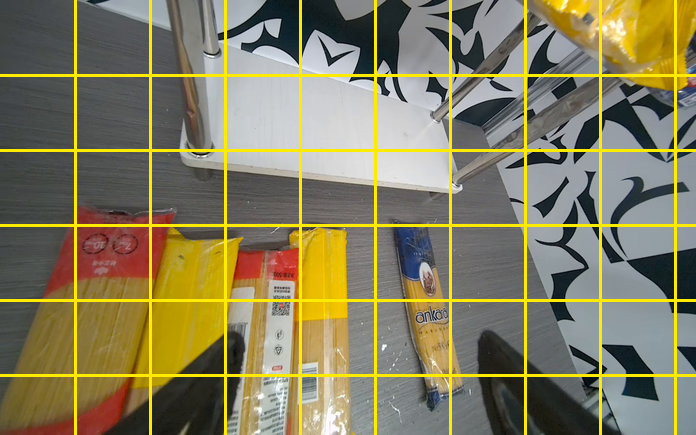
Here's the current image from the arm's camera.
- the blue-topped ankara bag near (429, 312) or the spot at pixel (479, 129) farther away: spot at pixel (479, 129)
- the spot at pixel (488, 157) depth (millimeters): 441
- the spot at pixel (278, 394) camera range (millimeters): 275
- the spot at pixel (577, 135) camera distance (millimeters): 640
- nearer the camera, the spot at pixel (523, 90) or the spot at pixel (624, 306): spot at pixel (624, 306)
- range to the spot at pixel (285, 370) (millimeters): 285
